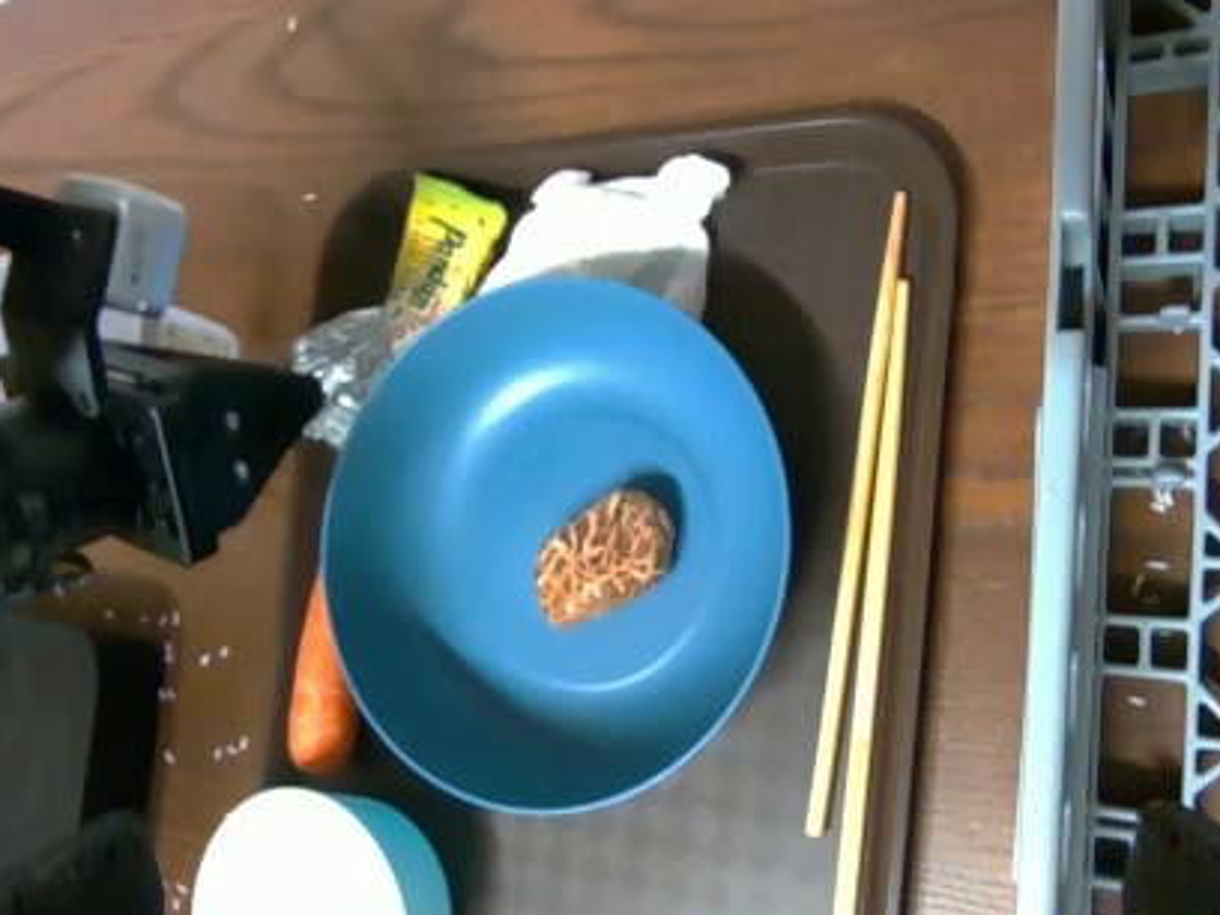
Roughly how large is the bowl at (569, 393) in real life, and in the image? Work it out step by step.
Physical size ≈ 20.1 cm
Opposite edges: (556, 279), (556, 811)
Size in pixels = 811 - 279 = 532 px
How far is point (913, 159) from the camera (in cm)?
36.2
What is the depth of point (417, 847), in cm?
40.6
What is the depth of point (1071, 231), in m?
0.253
